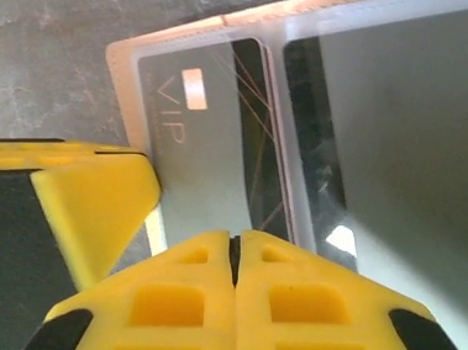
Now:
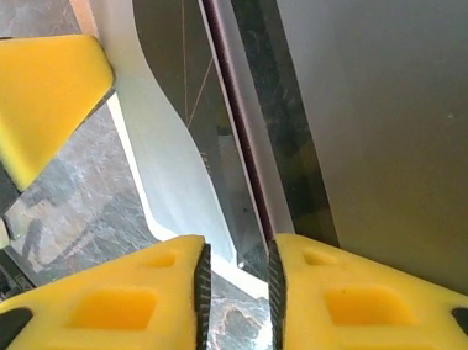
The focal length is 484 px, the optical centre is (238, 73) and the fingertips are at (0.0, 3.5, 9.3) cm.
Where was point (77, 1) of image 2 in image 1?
[131, 119]
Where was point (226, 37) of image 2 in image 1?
[292, 190]
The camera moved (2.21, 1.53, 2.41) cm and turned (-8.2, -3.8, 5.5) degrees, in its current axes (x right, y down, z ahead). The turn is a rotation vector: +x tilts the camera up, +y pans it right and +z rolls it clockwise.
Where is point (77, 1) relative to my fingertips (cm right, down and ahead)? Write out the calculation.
Same point in image 1: (131, 119)
Lens distortion: small
Corrected for the turn = (131, 119) rotated by (8.2, 3.8, -5.5) degrees = (166, 58)
Disparity in x = 166 - 77 = 89 px
Pixels from centre = 166 - 238 = -72 px
Depth = (focal length × move right - pixels from centre × move ahead) / disparity = (484 × 2.21 - (-72) × 2.41) / 89 = (1069.64 - (-173.52)) / 89 = 1243.16 / 89 = 14.0 cm
Right of the camera = (x - centre x) × depth / focal length = (77 - 238) × 14.0 / 484 = -4.7 cm
Down from the camera = (y - centre y) × depth / focal length = (1 - 73) × 14.0 / 484 = -2.1 cm
From the fingertips = (right, down, depth) - fingertips = (-4.7, -2.1, 14.0) - (0.0, 3.5, 9.3) = (-4.7, -5.6, 4.7) cm
Between the fingers? no
